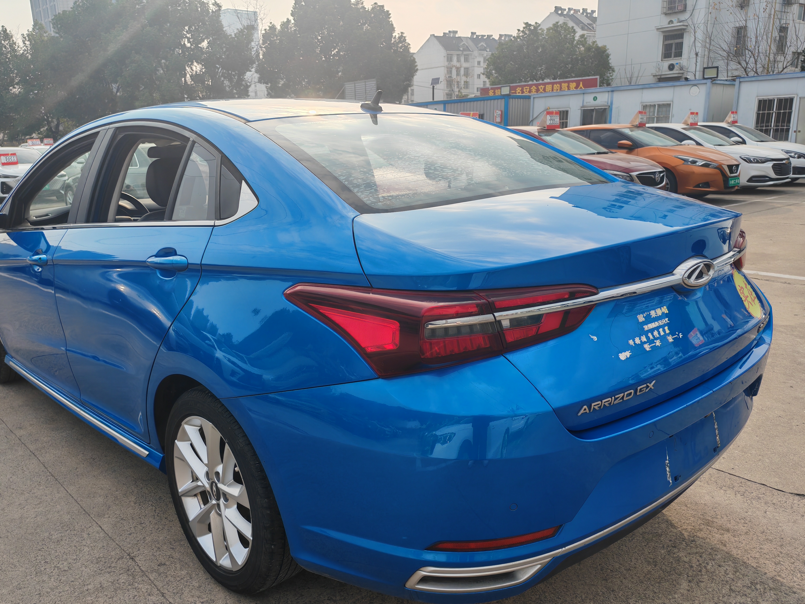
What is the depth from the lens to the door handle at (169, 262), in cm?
189.2
